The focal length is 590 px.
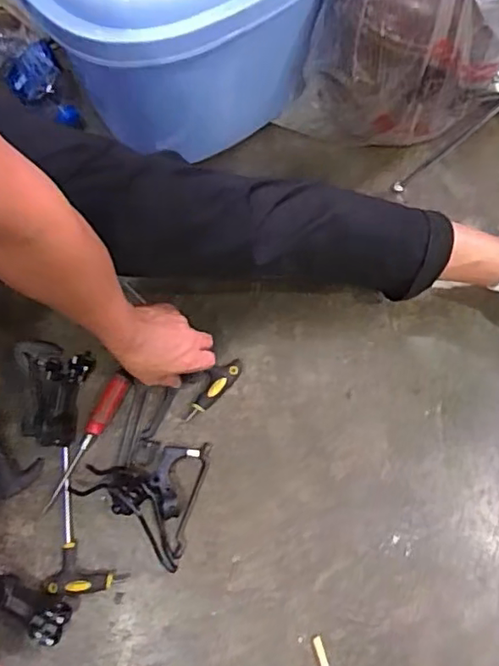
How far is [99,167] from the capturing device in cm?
53.9

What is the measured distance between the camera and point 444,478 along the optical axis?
2.463ft

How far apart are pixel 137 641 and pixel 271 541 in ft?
0.65

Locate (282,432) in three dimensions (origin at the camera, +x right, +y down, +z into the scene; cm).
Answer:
(4.2, 12.9, 76.1)

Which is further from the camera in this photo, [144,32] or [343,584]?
[343,584]

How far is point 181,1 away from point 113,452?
51.8cm

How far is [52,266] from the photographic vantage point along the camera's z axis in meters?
0.45

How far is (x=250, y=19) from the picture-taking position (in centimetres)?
58.0

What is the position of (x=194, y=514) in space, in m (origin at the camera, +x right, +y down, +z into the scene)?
(-0.070, 0.231, 0.747)

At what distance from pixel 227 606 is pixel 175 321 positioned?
352mm

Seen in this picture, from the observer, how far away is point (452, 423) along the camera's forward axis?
771 millimetres

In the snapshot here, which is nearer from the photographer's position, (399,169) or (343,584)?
(343,584)

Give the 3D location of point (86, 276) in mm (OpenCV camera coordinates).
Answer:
(-133, -46, 480)

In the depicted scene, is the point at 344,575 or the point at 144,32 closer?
the point at 144,32

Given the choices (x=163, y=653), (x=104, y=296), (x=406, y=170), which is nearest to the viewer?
(x=104, y=296)

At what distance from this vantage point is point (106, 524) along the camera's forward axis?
746 mm

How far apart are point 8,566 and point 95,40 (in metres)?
0.61

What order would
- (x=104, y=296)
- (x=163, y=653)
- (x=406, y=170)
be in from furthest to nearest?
(x=406, y=170) → (x=163, y=653) → (x=104, y=296)

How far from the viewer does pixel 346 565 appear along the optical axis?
724 mm

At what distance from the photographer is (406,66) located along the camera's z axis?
686 millimetres

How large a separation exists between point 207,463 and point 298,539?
0.481 ft

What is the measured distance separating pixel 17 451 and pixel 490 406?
616 millimetres

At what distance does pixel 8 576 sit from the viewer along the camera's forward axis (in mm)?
708
